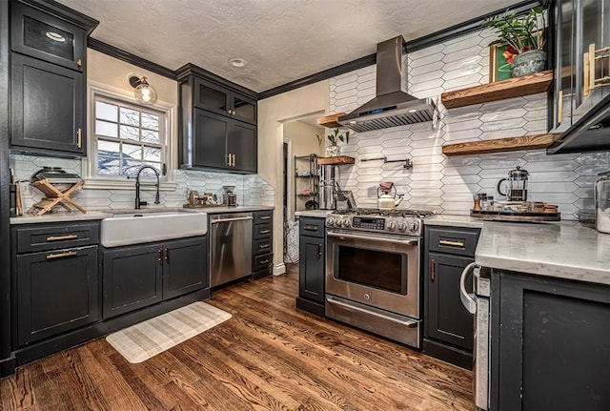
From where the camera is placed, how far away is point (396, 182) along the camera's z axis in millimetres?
2812

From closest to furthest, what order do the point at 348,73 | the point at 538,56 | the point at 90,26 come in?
the point at 538,56, the point at 90,26, the point at 348,73

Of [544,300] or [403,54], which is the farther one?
[403,54]

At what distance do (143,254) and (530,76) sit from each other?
336 cm

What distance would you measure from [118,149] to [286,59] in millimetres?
2132

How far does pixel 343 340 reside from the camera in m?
2.15

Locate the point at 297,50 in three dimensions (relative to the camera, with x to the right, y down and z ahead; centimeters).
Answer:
(-8, -165, 286)

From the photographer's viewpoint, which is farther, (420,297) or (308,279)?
(308,279)

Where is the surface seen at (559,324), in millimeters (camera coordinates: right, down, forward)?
(724, 338, 764)

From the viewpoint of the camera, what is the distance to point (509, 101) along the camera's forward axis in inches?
87.8

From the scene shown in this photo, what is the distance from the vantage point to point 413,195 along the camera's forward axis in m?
2.71

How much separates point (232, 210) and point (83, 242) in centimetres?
149

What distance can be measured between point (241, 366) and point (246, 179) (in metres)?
2.96

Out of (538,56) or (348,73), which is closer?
(538,56)

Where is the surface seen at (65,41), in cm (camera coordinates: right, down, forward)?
(-201, -137, 225)

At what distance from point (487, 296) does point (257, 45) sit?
9.59 ft

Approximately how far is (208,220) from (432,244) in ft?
7.48

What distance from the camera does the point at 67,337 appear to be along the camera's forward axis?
77.8 inches

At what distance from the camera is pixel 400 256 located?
6.86 ft

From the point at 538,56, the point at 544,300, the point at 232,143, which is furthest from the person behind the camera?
the point at 232,143

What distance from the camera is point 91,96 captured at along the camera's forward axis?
2709 millimetres

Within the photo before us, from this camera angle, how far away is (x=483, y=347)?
885mm

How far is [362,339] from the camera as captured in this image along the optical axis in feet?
7.16
